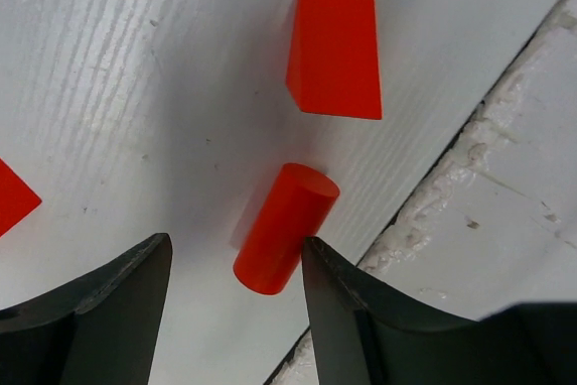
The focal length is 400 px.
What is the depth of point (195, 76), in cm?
13.8
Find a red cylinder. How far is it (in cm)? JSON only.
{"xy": [300, 200], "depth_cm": 14.1}
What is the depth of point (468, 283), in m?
0.195
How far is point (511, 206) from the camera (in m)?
0.173
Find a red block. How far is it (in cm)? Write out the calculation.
Pixel: (333, 69)
Endpoints: (291, 45), (377, 53)
Apparent size = √((377 − 291)² + (53 − 45)²) = 86 px
Physical size ≈ 2.7 cm
Distance = focal length × physical size ÷ apparent size = 400 × 2.7 ÷ 86 = 12.6 cm
